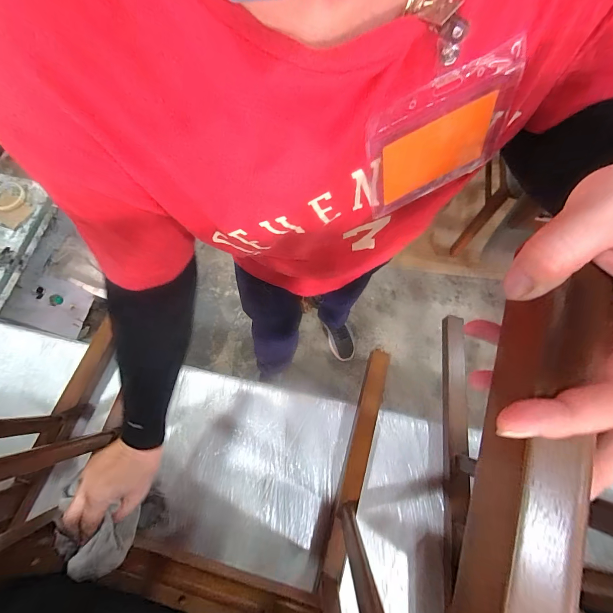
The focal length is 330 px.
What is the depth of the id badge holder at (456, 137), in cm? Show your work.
Edge pixels: (524, 36), (375, 217)
Actual span ≈ 15.6 cm
Apparent span = √((524 - 375)² + (217 - 36)²) = 234 px
Distance = focal length × actual span / apparent span = 330 × 15.6 / 234 = 22.0 cm
